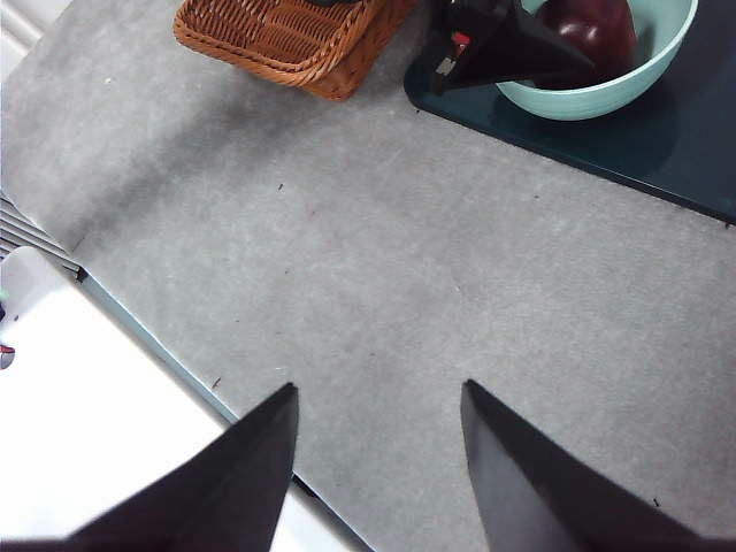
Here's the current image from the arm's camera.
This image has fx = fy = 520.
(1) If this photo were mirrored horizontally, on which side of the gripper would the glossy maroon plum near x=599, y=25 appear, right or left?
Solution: Left.
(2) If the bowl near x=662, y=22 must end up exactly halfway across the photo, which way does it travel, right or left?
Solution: Left.
